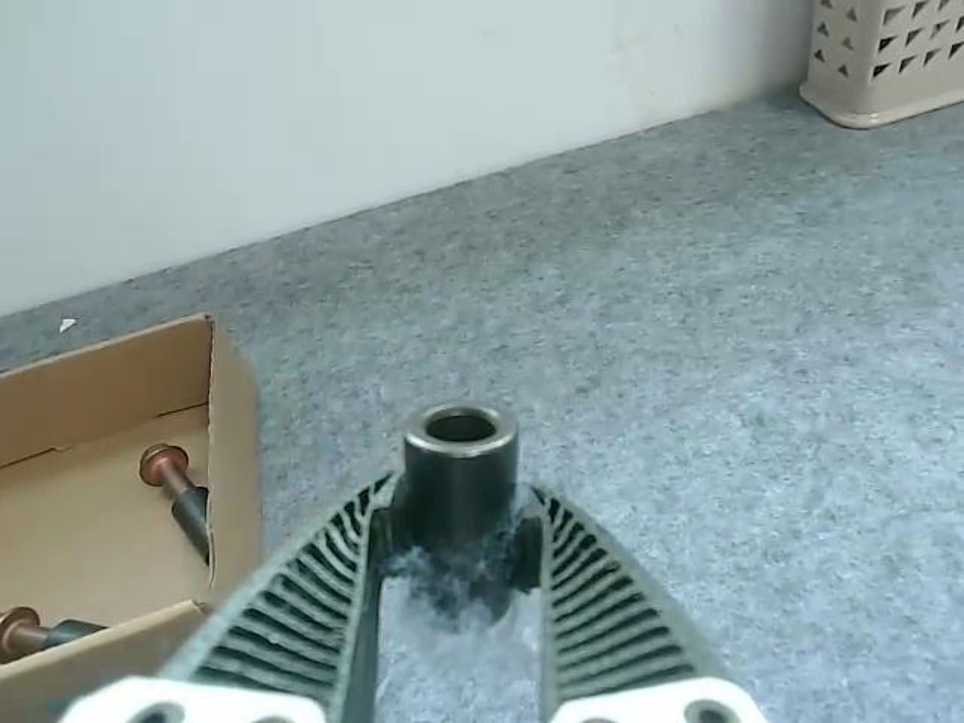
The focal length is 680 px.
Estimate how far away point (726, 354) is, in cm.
31.2
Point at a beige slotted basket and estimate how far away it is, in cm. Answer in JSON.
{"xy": [887, 53], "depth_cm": 38.7}
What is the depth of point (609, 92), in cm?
43.8
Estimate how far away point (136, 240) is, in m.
0.428
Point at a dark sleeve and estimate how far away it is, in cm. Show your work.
Location: (458, 473)
Endpoints: (460, 404), (460, 546)
Size in pixels = 546 − 404 = 142 px
Real size ≈ 2.3 cm
Depth = focal length × real size / size in pixels = 680 × 2.3 / 142 = 11.0 cm
